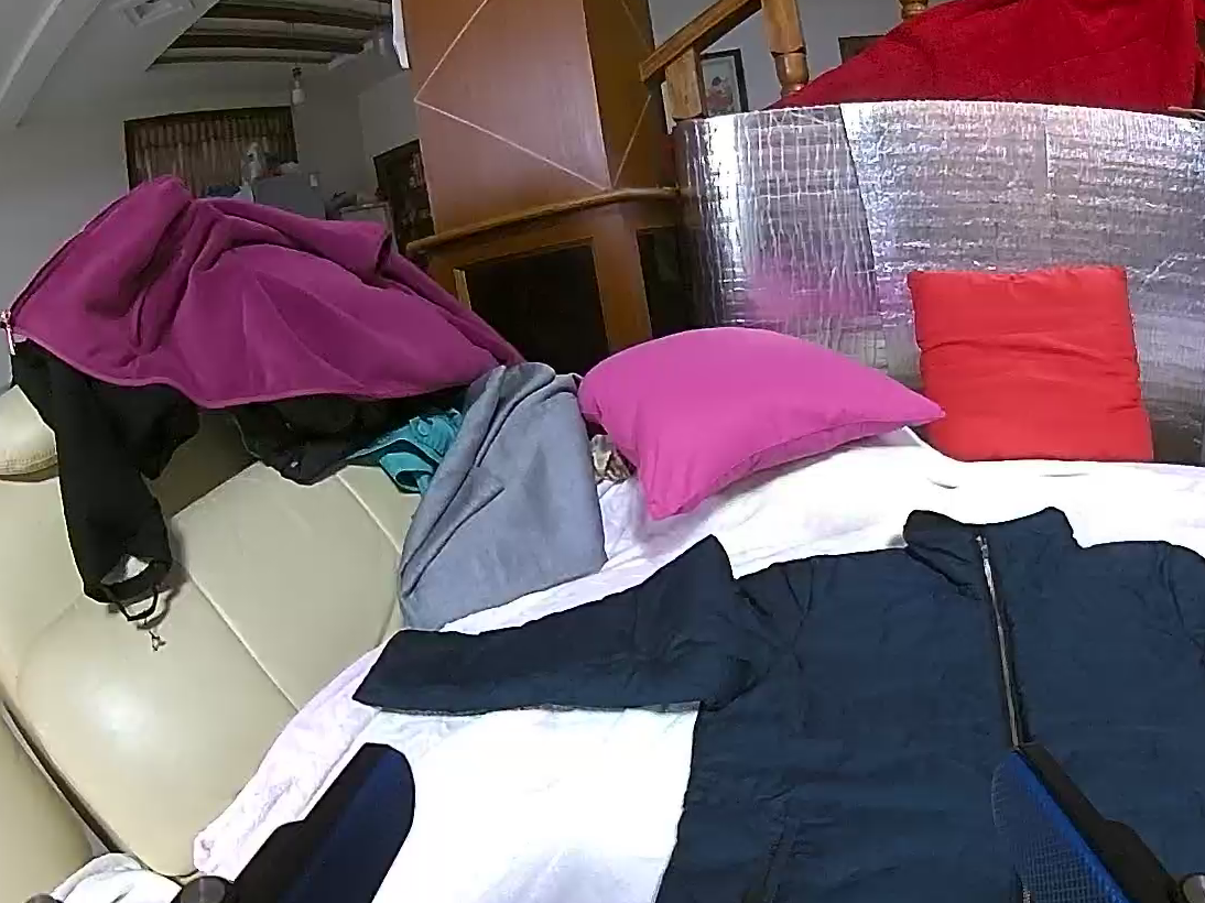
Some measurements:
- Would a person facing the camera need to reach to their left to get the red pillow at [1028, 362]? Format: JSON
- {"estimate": "yes"}
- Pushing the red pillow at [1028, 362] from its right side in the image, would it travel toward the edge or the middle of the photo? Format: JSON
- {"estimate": "the middle"}
